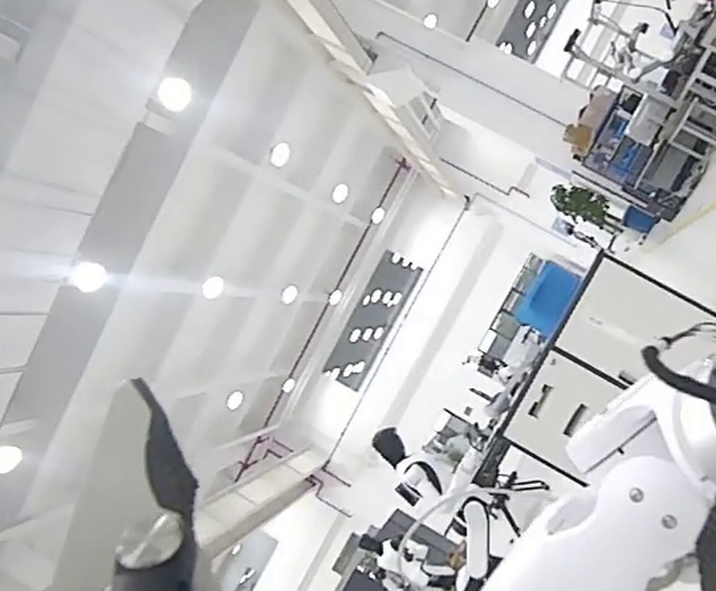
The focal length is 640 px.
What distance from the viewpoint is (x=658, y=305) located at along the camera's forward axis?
8.676 ft

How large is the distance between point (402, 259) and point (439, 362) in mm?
1450

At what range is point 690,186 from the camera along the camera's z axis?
627.8 cm

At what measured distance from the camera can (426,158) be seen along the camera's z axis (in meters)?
7.805

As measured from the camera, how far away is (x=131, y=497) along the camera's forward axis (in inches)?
4.22

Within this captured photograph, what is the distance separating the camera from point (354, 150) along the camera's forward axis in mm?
7473

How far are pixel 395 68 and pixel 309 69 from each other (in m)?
0.826

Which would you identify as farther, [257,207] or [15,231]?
[257,207]

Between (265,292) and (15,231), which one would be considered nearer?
(15,231)

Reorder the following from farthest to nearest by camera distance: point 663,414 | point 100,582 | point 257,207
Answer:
point 257,207 > point 663,414 > point 100,582

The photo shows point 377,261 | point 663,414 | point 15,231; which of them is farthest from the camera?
point 377,261

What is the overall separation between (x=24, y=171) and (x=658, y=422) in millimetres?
4343

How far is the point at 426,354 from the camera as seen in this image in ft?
24.376

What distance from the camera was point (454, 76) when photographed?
6.360 metres

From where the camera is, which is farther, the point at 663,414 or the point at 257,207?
the point at 257,207

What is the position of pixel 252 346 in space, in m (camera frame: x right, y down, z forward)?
(-1.113, 0.574, 7.347)

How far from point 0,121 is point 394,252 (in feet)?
15.950

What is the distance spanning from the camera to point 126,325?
18.220ft

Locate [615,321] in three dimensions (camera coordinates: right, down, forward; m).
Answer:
(1.159, 0.107, 2.693)

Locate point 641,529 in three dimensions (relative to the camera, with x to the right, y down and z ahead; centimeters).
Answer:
(16.8, 13.6, 34.5)

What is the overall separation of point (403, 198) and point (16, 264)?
4799 mm

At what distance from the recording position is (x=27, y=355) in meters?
5.081

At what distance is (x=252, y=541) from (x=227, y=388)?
1.973 meters
